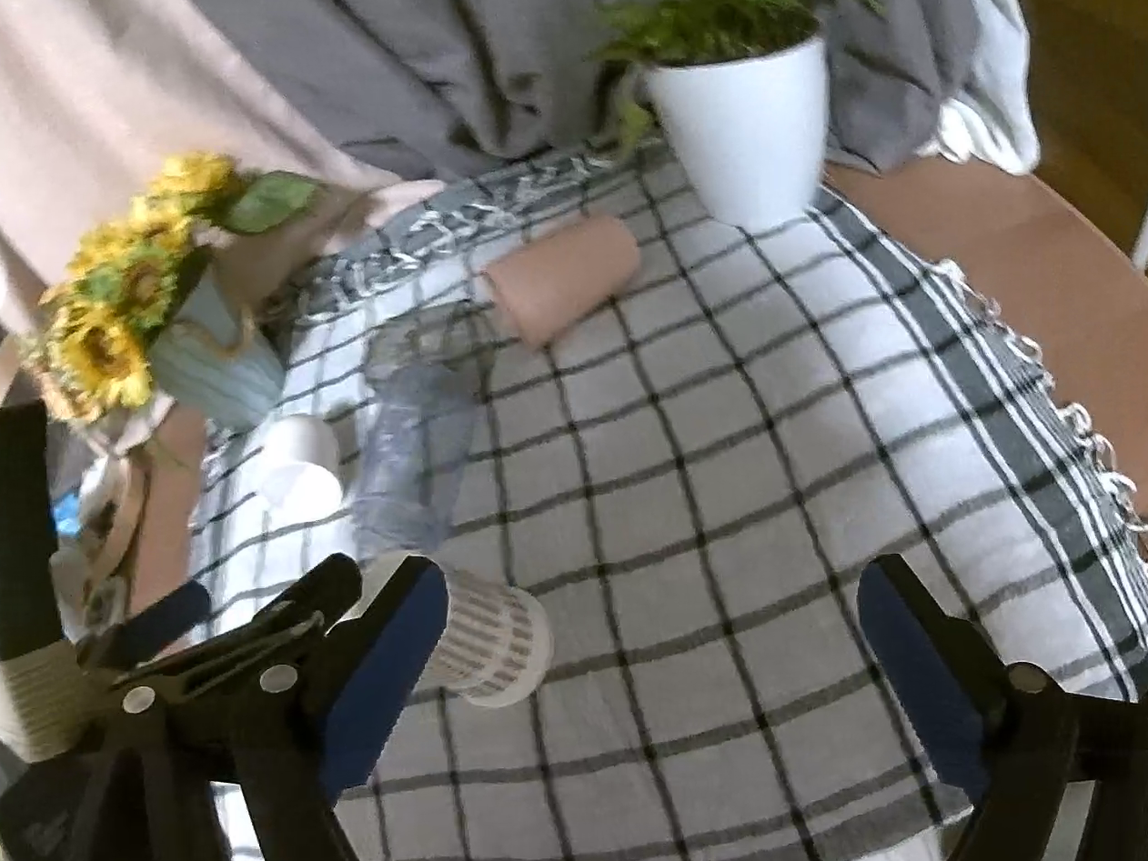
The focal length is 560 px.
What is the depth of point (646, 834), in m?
0.213
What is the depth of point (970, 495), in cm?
26.9
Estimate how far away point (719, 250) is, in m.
0.437
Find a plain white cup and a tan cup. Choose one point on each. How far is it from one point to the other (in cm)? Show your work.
Plain white cup: pixel (302, 453), depth: about 35.3 cm
Tan cup: pixel (569, 272), depth: about 39.0 cm
Difference in the image plane: about 23.7 cm
Depth difference = 39.0 - 35.3 = 3.7 cm
Total distance = sqrt(difference in the image plane^2 + depth difference^2) = sqrt(23.7^2 + 3.7^2) = 24.0 cm
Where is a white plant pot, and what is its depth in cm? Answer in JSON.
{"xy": [746, 128], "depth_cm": 35.9}
